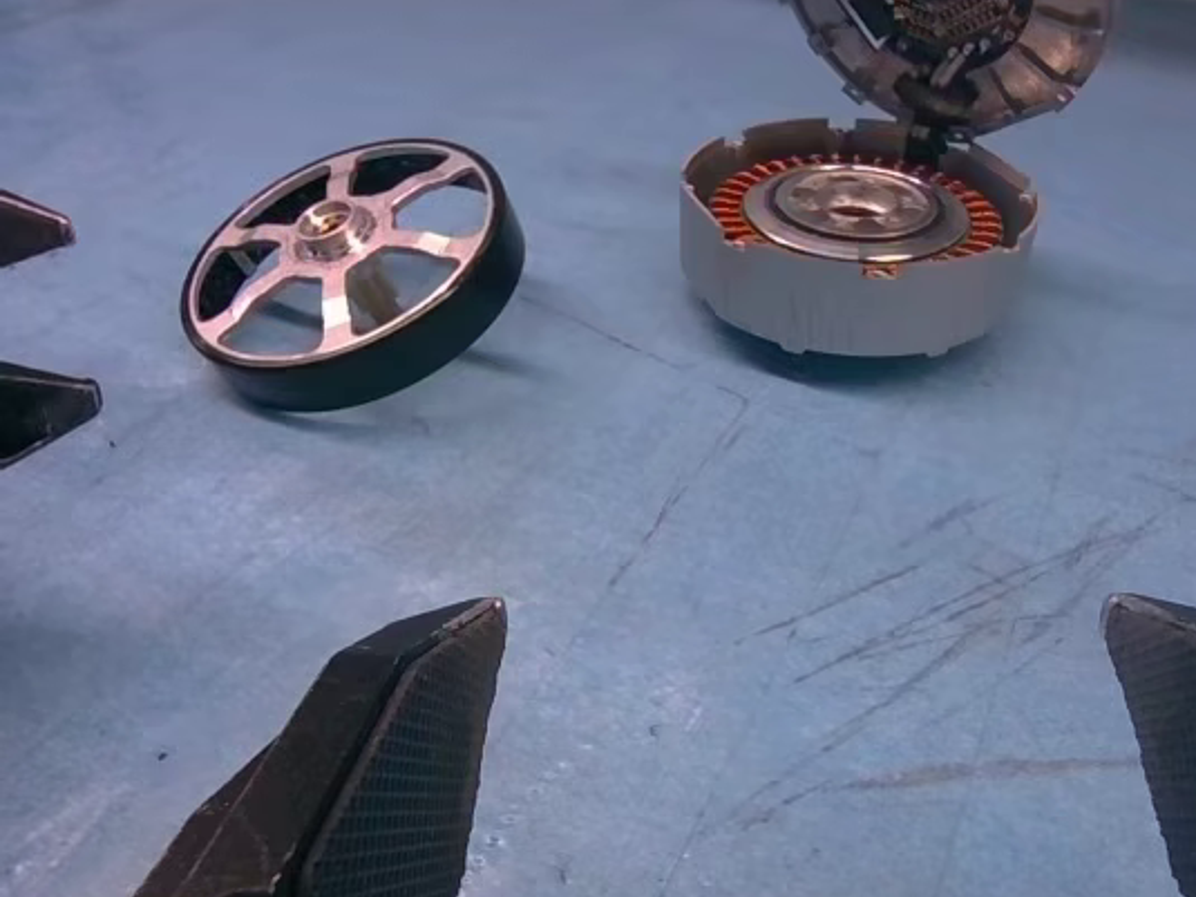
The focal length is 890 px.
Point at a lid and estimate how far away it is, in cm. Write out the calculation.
Position in the image: (966, 65)
Opposite edges: (832, 64), (1094, 64)
Apparent size = 1094 - 832 = 262 px
Physical size: about 7.4 cm
Depth = focal length * physical size / apparent size = 890 * 7.4 / 262 = 25.1 cm
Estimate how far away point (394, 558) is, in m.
0.181
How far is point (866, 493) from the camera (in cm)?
19.9
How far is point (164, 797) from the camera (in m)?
0.142
